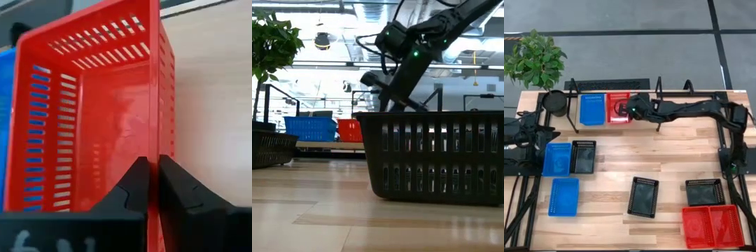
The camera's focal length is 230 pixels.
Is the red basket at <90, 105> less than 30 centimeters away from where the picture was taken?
Yes
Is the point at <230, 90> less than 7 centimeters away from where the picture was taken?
No
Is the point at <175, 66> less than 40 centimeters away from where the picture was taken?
Yes
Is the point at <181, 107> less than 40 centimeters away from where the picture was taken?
Yes
